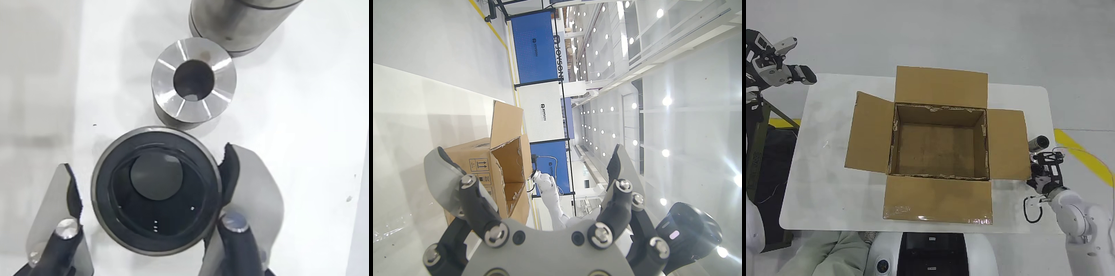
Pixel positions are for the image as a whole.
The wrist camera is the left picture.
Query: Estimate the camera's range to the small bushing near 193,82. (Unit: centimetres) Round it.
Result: 12 cm.
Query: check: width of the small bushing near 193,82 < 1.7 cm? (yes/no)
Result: No.
